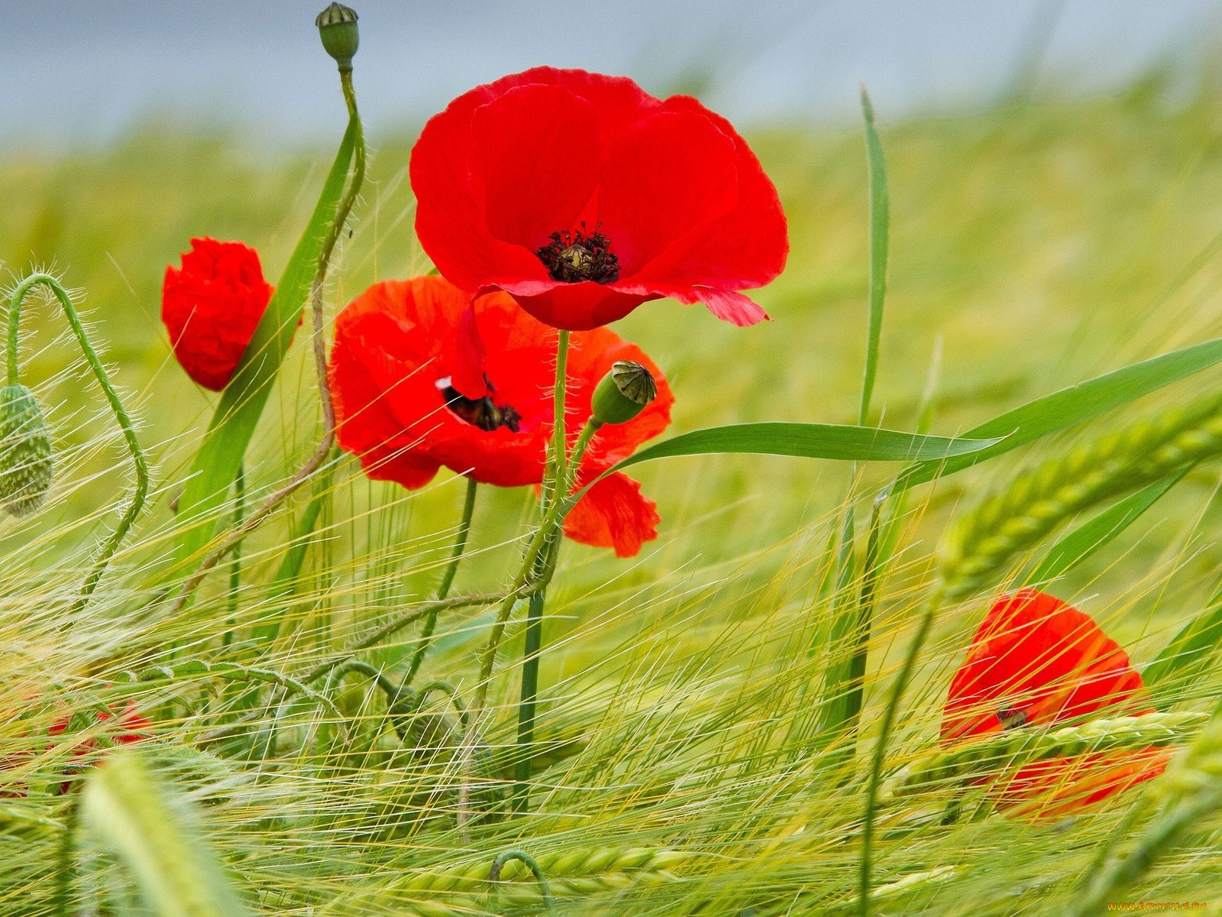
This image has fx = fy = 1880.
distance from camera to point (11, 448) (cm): 38.3
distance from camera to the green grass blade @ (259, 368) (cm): 46.8
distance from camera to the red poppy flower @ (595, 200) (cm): 41.3
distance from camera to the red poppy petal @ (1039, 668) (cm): 41.6
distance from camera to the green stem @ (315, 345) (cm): 43.6
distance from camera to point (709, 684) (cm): 42.2
